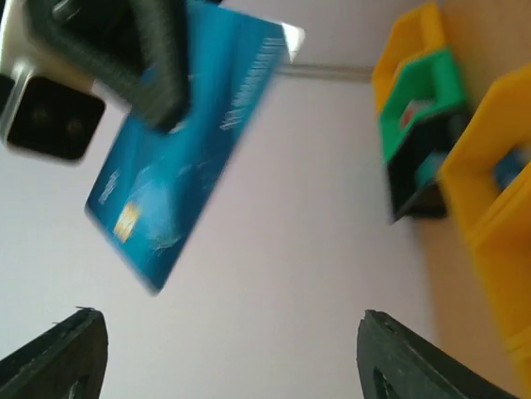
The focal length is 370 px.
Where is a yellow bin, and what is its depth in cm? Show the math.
Pixel: (417, 34)
Edge pixels: (372, 81), (440, 13)
Span in the image = sqrt((440 - 372)**2 + (81 - 13)**2) = 96 px
Physical span ~ 18.3 cm
Depth = focal length * physical span / span in the image = 370 * 18.3 / 96 = 70.5 cm
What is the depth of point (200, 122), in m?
0.10
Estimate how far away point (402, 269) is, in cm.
67.9
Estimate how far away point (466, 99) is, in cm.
54.9
